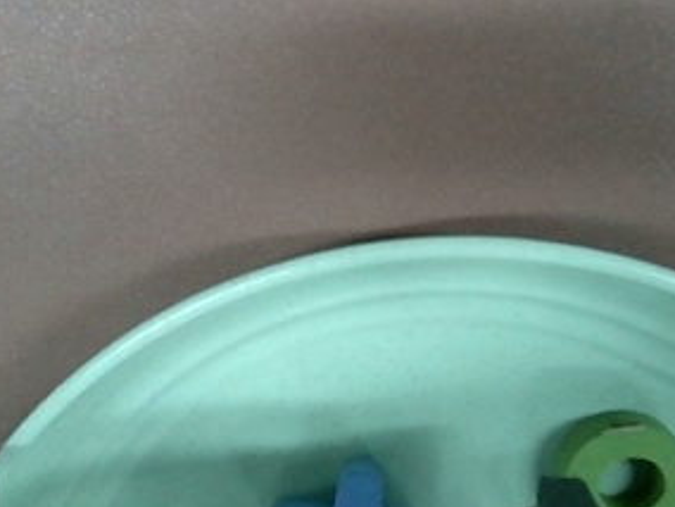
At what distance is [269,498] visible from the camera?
0.609ft

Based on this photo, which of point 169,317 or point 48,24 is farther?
point 48,24

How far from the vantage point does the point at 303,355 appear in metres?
0.18

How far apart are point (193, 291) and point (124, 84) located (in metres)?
0.04

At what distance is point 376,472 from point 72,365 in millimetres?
64

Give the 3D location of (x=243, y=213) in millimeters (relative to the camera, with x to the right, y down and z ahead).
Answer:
(-18, -8, 179)

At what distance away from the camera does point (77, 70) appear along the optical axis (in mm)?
174

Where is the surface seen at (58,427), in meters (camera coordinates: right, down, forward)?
(-0.049, 0.030, 0.162)

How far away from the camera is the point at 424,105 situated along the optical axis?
0.568ft

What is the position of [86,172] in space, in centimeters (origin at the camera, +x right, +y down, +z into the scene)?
(-4.9, -1.6, 17.8)

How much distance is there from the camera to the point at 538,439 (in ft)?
0.59

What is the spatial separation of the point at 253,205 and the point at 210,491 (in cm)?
5.7

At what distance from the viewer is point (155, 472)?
0.600 feet

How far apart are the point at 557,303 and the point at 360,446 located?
0.05 meters

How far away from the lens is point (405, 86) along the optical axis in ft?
0.57

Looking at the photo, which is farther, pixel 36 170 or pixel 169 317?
pixel 36 170

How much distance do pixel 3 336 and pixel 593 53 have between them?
0.420 ft

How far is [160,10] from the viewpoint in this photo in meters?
0.17

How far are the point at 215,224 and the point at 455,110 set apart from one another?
5.1cm

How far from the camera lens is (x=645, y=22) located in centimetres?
16.8

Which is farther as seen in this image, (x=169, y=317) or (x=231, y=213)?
(x=231, y=213)
